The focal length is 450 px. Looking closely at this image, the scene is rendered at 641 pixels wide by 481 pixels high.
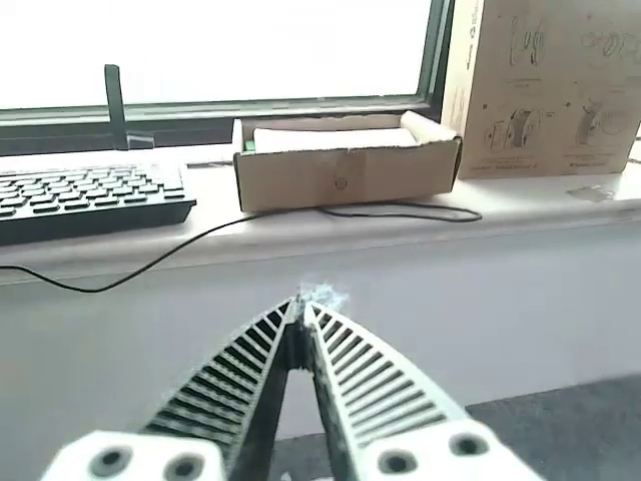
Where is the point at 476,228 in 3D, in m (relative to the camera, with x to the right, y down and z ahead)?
(0.139, -0.010, 0.407)

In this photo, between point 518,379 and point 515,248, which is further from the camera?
point 518,379

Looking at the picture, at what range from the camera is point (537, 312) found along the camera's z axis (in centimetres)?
49.6

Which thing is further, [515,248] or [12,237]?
[515,248]

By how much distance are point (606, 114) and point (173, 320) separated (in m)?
0.466

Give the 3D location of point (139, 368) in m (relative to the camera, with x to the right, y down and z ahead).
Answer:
(-0.164, 0.116, 0.410)

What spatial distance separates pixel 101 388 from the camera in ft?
1.347

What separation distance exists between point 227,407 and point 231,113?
0.577 meters

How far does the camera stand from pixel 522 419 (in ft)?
1.705

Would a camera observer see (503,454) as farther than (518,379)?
No

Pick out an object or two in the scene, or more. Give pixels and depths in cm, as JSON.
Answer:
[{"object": "keyboard", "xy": [90, 196], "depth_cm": 34.3}, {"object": "cardboard box", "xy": [346, 165], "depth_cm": 36.7}]

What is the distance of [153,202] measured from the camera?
13.42 inches

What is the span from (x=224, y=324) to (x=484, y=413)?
12.84 inches

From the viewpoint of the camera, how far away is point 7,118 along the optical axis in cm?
56.8

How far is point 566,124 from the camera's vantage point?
1.495 ft

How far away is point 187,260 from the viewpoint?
0.351m

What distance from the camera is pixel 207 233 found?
0.346 meters

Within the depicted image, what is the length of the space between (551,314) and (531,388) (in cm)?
10.7
